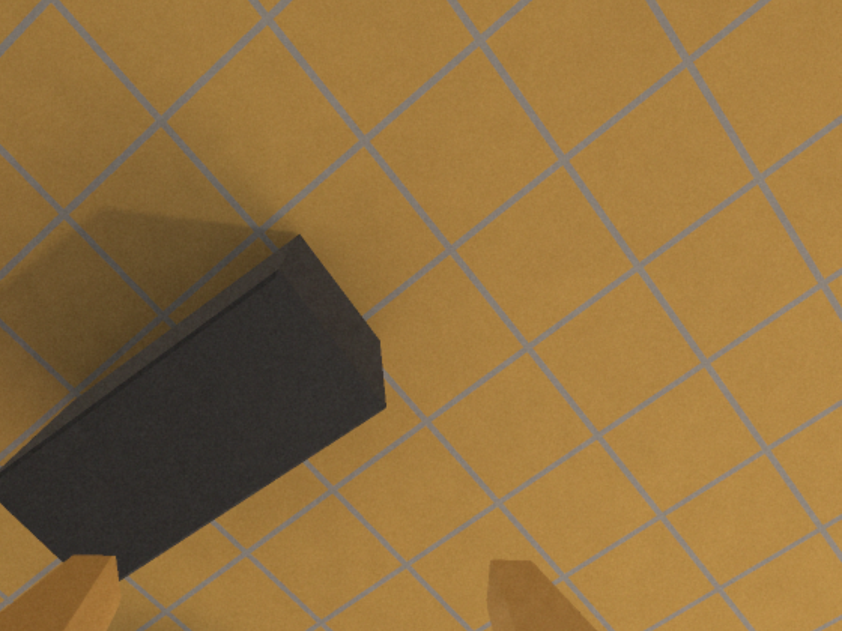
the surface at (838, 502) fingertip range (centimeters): 28.6
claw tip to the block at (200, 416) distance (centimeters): 9.0
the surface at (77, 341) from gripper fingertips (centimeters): 18.3
